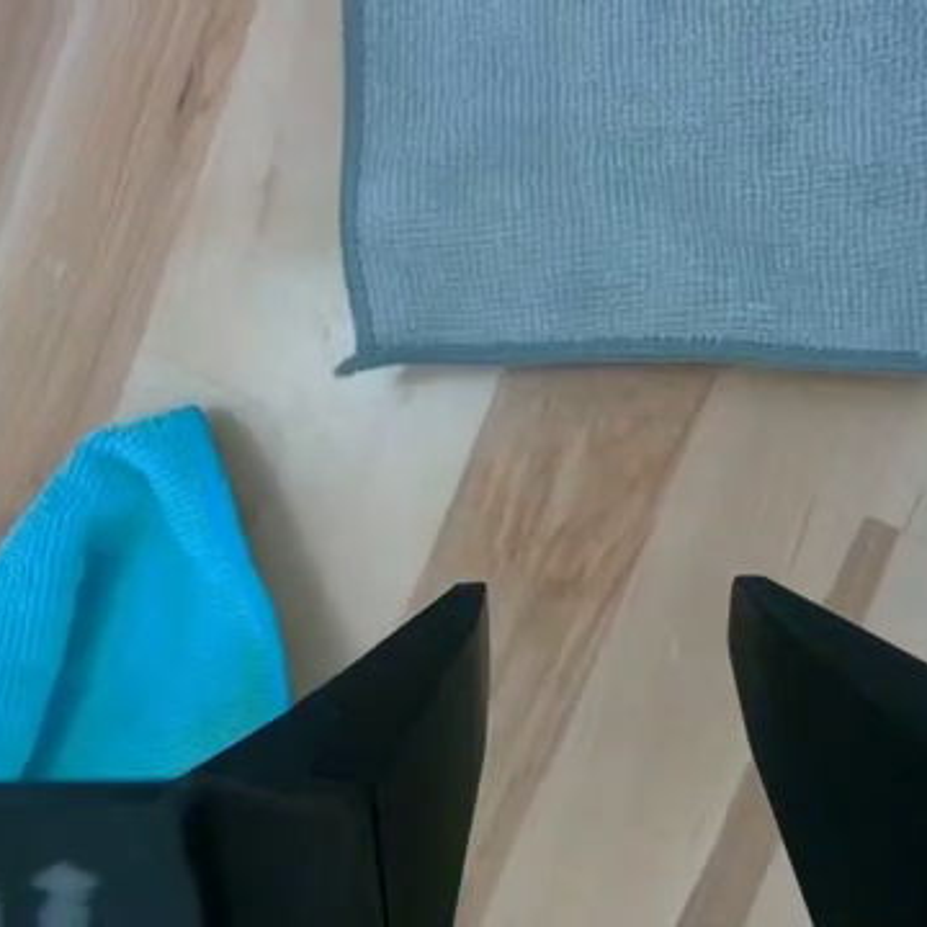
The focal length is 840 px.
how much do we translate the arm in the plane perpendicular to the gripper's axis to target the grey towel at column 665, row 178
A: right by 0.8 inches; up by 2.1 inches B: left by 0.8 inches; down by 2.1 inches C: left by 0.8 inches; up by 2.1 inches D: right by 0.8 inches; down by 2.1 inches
A: right by 0.8 inches; up by 2.1 inches

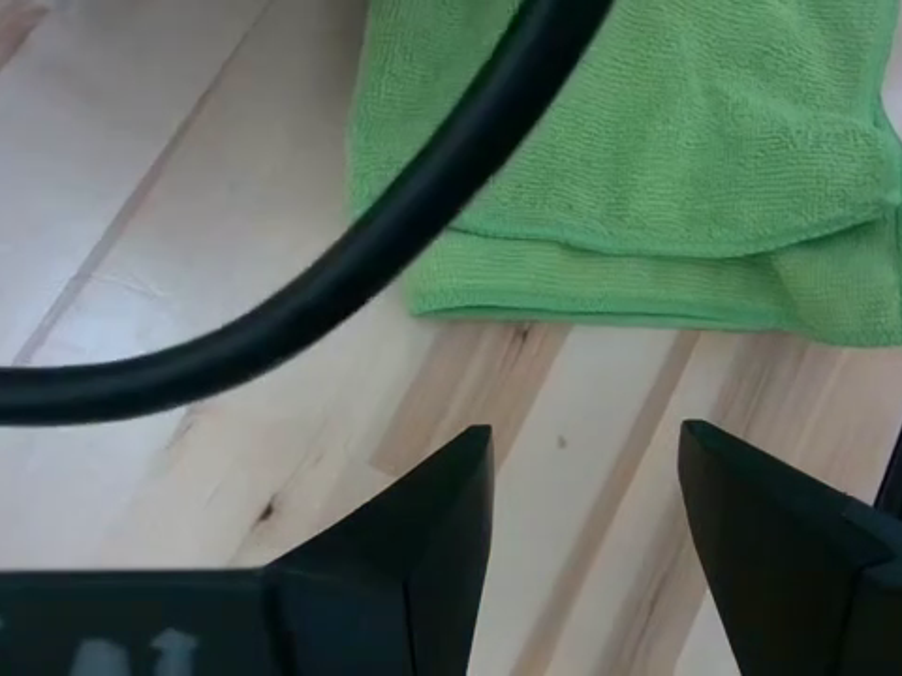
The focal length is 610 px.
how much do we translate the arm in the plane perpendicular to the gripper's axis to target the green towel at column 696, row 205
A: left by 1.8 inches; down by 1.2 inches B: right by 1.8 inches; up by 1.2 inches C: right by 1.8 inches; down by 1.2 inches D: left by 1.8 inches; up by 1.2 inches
B: right by 1.8 inches; up by 1.2 inches

